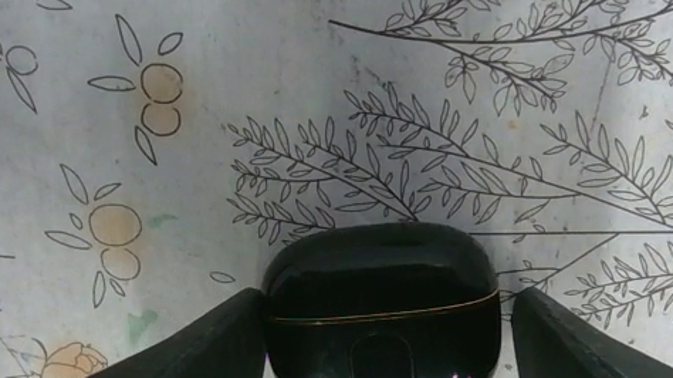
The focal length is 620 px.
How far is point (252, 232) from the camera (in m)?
0.148
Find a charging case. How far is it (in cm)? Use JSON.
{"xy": [381, 341], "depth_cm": 13.1}
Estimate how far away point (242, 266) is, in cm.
15.1
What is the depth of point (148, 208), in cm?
14.7
